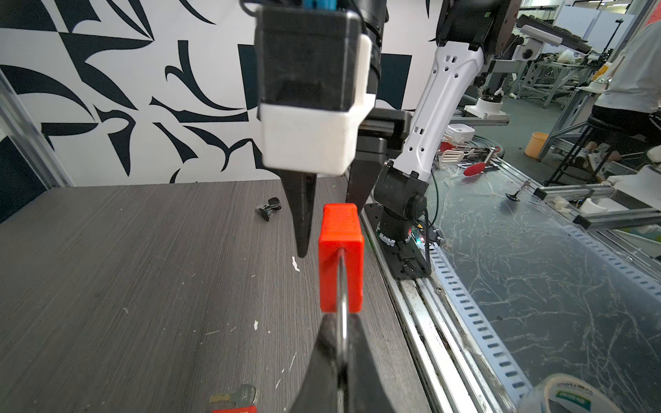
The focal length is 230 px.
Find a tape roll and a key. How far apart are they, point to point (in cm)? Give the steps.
Tape roll: at (563, 390), depth ≈ 26.7 cm
Key: at (244, 398), depth ≈ 26.7 cm
Difference in the image plane ≈ 36.9 cm
Depth difference = 26.7 - 26.7 = 0.0 cm
Straight-line distance = √(difference in the image plane² + depth difference²) = √(36.9² + 0.0²) = 36.9 cm
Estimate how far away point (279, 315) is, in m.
0.345
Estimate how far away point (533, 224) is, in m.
0.546
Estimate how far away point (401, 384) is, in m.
0.289
